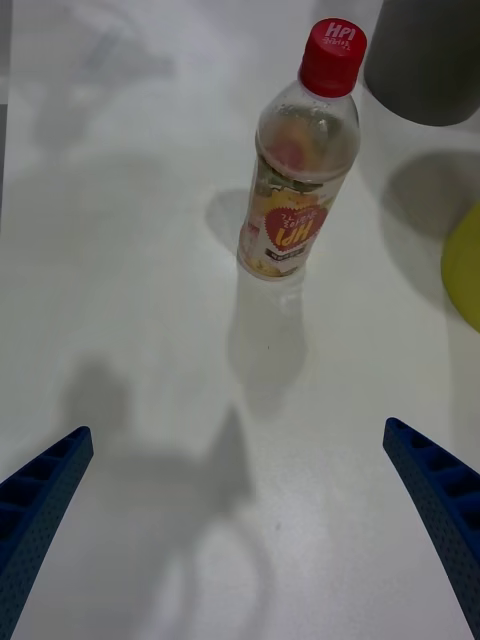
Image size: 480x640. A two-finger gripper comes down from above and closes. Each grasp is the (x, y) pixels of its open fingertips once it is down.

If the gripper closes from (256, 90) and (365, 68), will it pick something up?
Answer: Yes

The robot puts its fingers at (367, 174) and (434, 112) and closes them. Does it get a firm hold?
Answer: No

